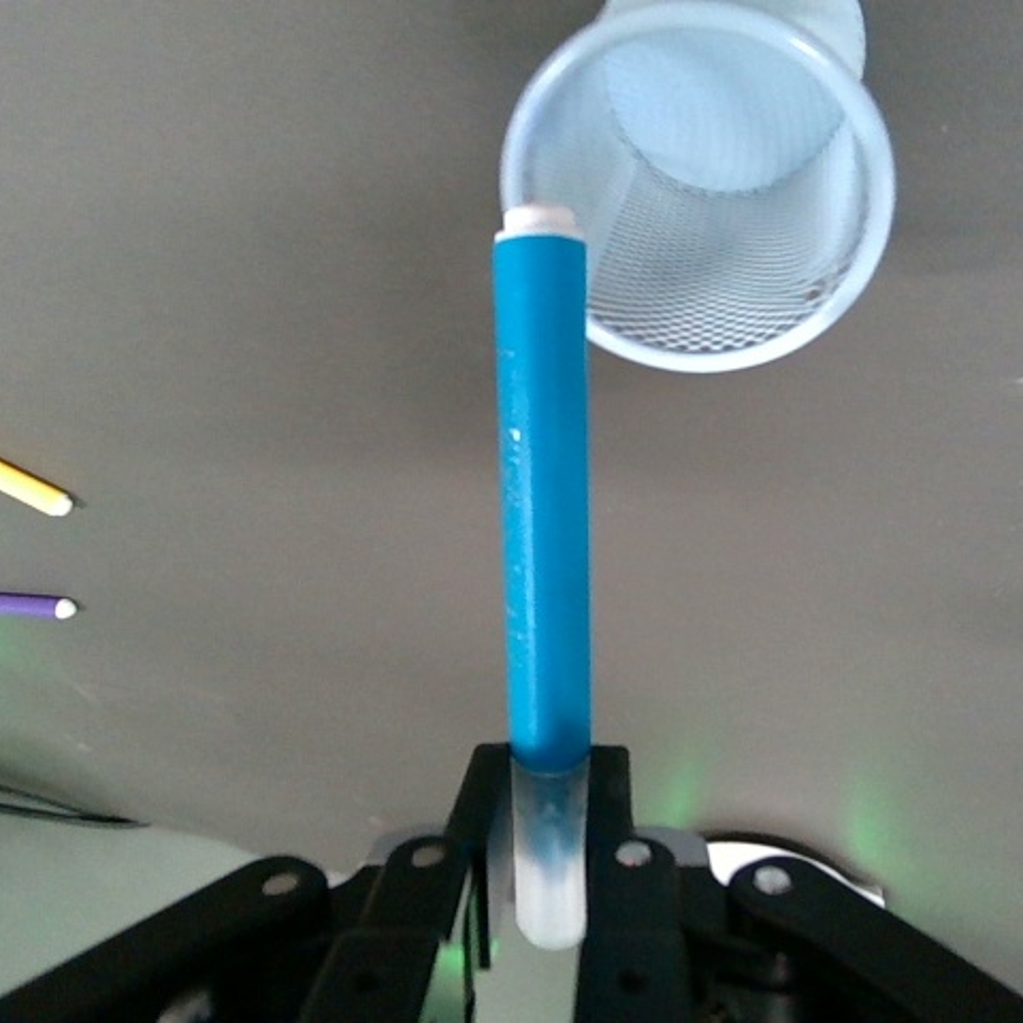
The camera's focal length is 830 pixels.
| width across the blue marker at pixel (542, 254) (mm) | 14 |
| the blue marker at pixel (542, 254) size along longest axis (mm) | 131 |
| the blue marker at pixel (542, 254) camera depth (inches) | 5.0 |
